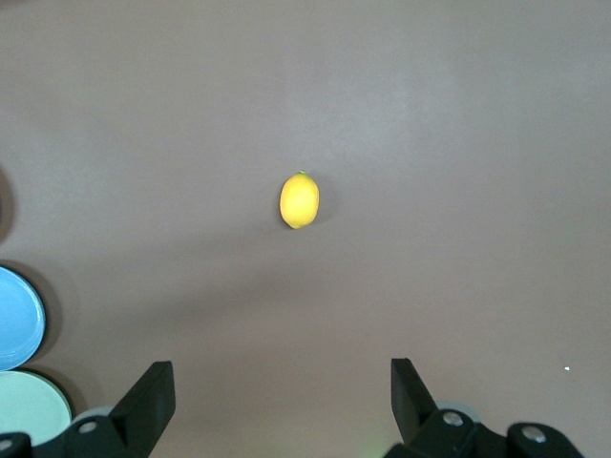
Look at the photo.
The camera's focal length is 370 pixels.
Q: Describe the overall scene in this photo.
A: A plain grey surface is seen from above, with a small yellow fruit-like object lying near the middle. Round blue and pale green items are partly visible at the left edge. Two dark gripper fingers reach in from the bottom, with nothing held between them.
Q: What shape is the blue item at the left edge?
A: It looks round, like a disc, though the photo's edge cuts part of it off.
Q: camera to the lemon at (x=299, y=199) distance pls
Use a full sentence.
A: The lemon at (x=299, y=199) has a depth from the camera of 567 mm.
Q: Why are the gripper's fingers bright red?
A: They aren't red; they're black.
